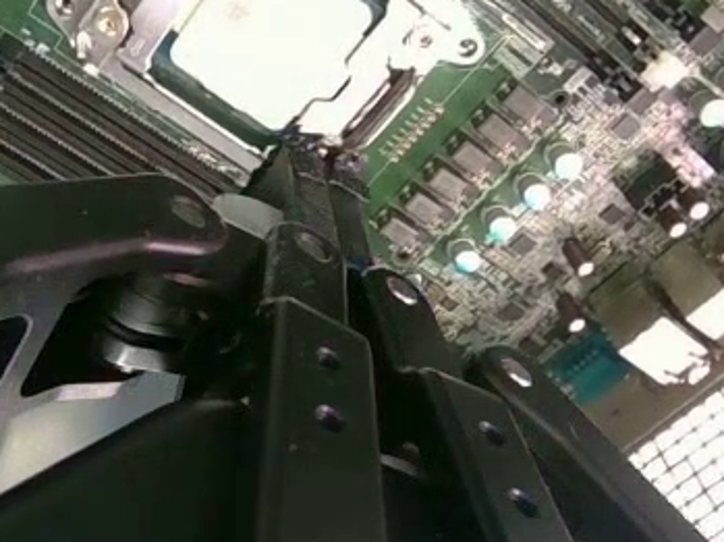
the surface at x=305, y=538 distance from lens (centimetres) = 7
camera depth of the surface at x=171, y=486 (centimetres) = 7
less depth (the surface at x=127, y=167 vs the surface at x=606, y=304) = surface at x=127, y=167
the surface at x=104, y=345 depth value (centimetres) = 10
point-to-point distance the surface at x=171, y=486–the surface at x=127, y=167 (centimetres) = 18
